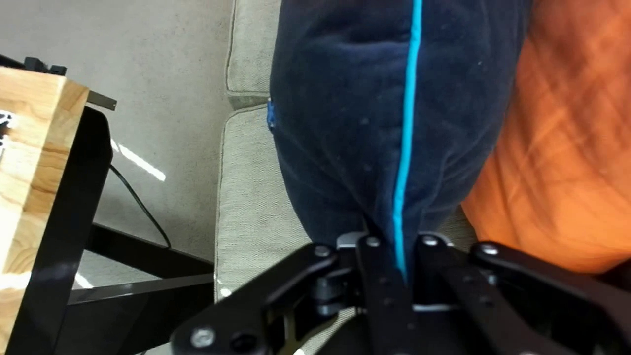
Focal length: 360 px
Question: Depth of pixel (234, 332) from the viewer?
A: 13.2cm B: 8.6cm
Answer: B

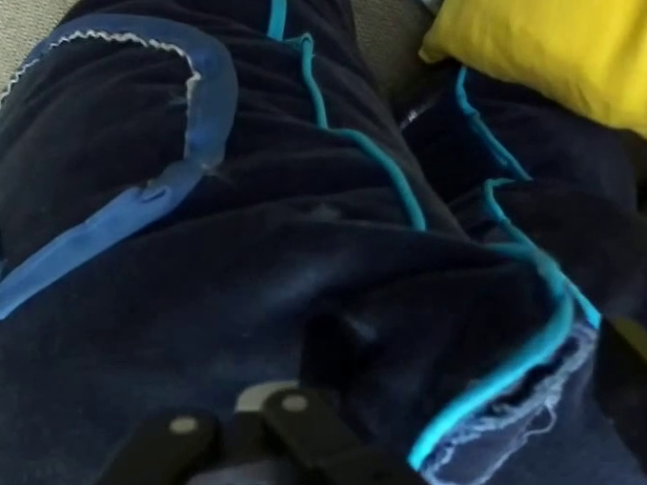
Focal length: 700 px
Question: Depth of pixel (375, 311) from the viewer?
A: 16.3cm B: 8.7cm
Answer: A

